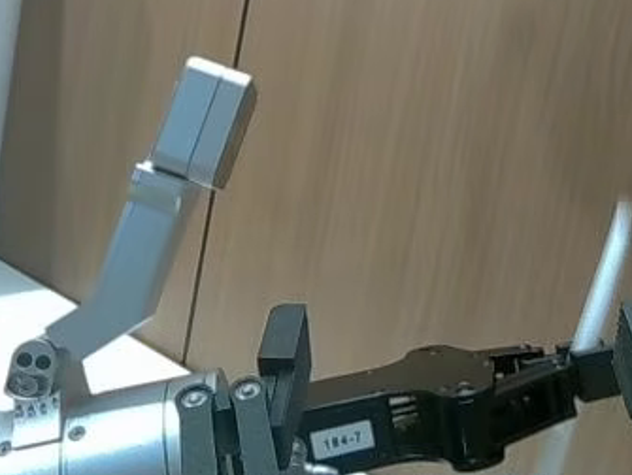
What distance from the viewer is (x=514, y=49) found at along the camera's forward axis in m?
0.472

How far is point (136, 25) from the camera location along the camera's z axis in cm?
72.9

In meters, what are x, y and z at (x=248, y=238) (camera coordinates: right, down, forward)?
(-0.056, 0.000, 0.651)

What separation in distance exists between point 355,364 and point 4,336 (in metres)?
0.357

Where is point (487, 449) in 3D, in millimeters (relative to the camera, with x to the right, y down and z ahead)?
(59, 72, 254)

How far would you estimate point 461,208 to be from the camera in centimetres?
51.0

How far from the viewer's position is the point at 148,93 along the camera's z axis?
0.724 meters

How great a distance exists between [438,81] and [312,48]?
0.124 meters

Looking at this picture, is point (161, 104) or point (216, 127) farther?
point (161, 104)

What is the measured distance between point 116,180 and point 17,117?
0.640ft

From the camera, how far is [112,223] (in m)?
0.778

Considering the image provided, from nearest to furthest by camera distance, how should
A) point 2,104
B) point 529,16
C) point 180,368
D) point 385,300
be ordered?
point 529,16 → point 385,300 → point 180,368 → point 2,104

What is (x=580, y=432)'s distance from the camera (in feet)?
1.528

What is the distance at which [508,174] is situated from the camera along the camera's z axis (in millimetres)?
484

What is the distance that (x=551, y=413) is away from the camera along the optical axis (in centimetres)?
26.6

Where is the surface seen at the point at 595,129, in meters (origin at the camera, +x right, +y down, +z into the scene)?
(0.174, -0.067, 0.441)

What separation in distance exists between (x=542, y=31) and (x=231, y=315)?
365 millimetres

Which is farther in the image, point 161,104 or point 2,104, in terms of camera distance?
point 2,104

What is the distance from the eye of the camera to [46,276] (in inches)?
34.05

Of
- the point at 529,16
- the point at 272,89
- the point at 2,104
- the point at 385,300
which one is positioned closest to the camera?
the point at 529,16

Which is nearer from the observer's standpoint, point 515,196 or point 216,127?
point 216,127

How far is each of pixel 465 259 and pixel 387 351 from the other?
0.324ft

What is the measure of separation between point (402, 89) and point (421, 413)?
0.322 m
